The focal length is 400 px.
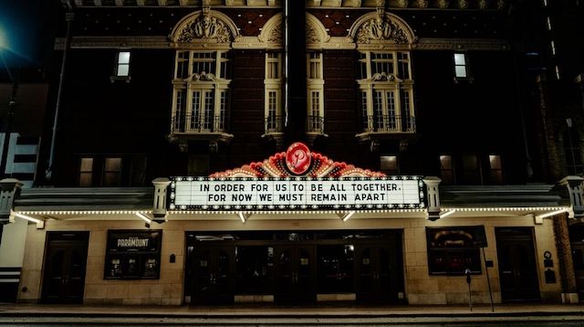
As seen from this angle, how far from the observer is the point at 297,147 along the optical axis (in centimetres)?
1507

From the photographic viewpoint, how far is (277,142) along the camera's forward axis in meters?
18.2

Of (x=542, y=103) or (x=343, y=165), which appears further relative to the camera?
(x=542, y=103)

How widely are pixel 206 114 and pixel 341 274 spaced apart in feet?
32.1

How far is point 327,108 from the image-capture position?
19109 mm

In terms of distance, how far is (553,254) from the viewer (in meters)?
17.5

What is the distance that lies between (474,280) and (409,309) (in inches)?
158

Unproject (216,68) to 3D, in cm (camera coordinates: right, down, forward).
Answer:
(-366, -464, 1927)

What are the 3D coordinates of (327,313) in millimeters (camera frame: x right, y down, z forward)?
(1239, 5295, 13961)

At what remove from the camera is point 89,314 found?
1410 centimetres

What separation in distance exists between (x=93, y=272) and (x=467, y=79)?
1955 cm

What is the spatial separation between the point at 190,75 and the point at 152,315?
1088 centimetres

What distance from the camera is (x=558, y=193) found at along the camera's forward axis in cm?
1515

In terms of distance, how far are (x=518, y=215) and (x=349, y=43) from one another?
440 inches

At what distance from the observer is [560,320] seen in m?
13.0

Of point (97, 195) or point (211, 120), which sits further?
point (211, 120)

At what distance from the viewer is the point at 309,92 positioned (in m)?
19.2

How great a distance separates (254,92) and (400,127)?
7.16 m

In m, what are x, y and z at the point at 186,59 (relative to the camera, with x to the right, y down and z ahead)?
(-5.19, -5.10, 19.48)

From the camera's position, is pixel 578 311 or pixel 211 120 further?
pixel 211 120

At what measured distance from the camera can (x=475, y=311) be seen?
1437 cm
